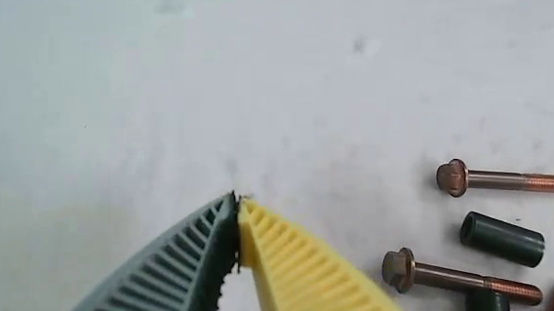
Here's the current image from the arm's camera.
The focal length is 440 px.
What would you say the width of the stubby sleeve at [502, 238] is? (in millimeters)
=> Best guess: 18 mm.
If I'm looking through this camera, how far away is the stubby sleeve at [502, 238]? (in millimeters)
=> Depth: 220 mm.
